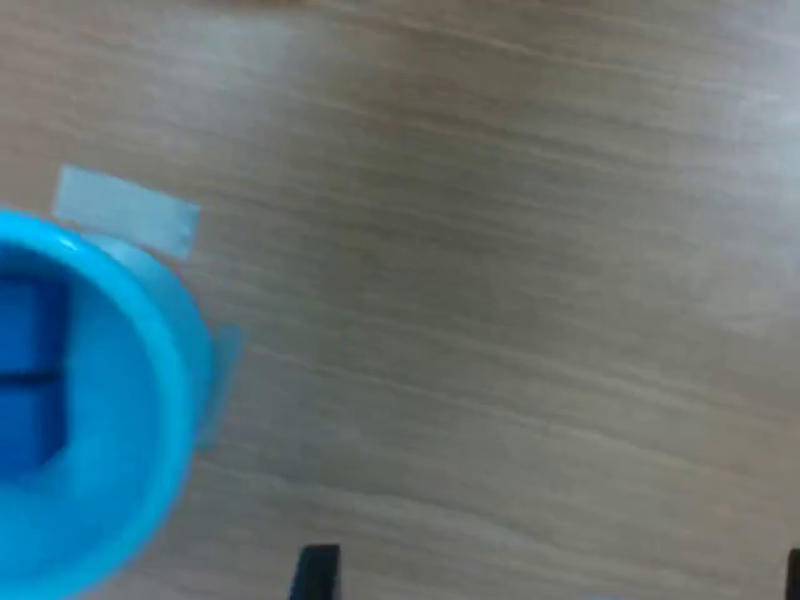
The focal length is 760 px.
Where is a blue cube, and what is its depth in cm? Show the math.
Position in the image: (34, 306)
Endpoints: (34, 279), (34, 371)
Size in pixels = 371 - 279 = 92 px
Physical size ≈ 2.9 cm
Distance = focal length × physical size / size in pixels = 760 × 2.9 / 92 = 24.0 cm
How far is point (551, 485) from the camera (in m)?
0.27
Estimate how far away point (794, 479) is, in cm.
27.2
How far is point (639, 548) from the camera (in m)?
0.27
